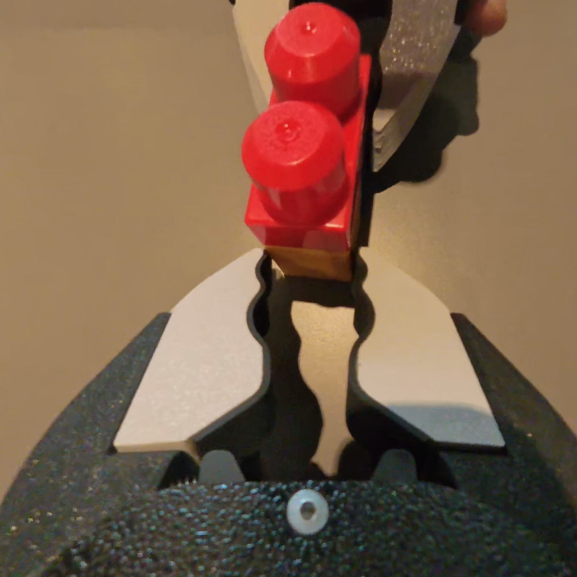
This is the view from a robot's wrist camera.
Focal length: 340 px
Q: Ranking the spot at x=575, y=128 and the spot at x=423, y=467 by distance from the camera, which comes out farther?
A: spot at x=575, y=128
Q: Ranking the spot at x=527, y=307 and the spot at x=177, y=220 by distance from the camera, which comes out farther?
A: spot at x=177, y=220
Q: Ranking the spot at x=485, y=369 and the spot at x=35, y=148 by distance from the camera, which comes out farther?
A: spot at x=35, y=148
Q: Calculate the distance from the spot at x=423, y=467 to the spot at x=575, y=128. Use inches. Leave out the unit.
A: 6.7
